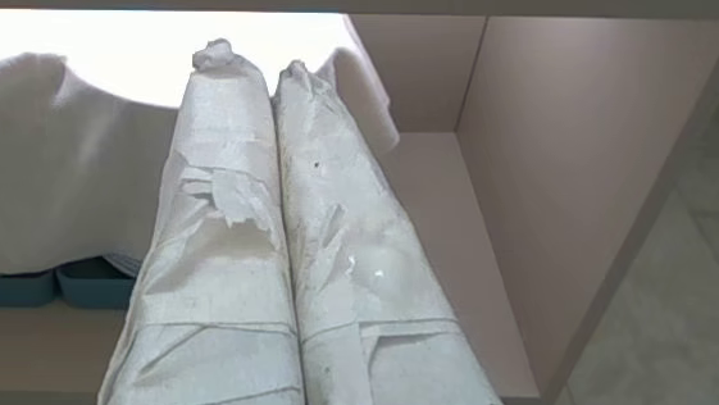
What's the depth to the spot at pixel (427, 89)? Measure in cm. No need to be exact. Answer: It's 97 cm away.
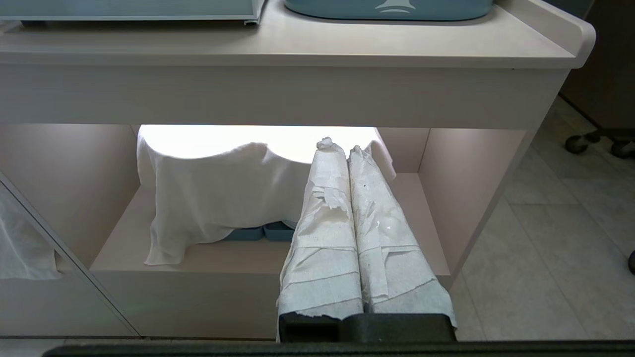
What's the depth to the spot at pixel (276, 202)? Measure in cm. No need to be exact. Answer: It's 68 cm away.
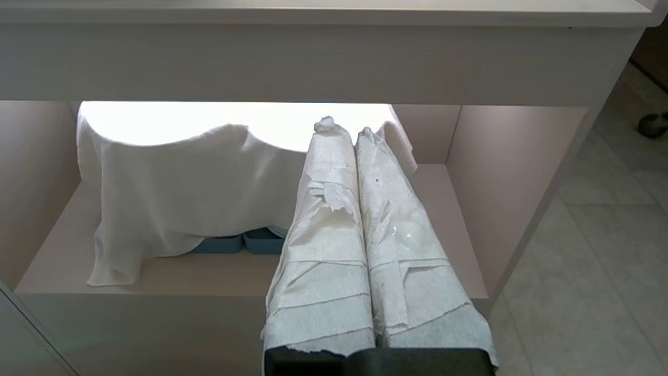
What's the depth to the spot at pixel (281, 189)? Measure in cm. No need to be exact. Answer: It's 66 cm away.
